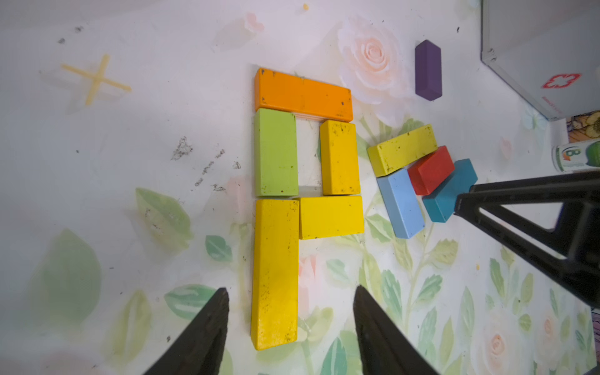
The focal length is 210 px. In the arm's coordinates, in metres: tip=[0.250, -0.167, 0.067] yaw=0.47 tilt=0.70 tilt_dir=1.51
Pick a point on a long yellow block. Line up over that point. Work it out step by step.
Long yellow block: pixel (274, 260)
Going straight down, the gripper lands at: (264, 270)
Offset right in the image ≈ 0.007 m
Offset up in the image ≈ 0.005 m
Image right, in the arm's axes = (cos(yaw), sin(yaw)) = (cos(0.47), sin(0.47)) = (0.892, 0.453)
Image up, in the arm's axes = (-sin(yaw), cos(yaw)) = (-0.453, 0.892)
Move = offset right × image right + offset up × image up = 0.007 × (0.892, 0.453) + 0.005 × (-0.453, 0.892) = (0.004, 0.008) m
Goal = tip + move = (0.250, -0.167) + (0.004, 0.008) = (0.254, -0.159) m
Distance to move = √(0.004² + 0.008²) = 0.009 m
Lined up before moving (within 0.02 m)? 0.009 < 0.02, so yes
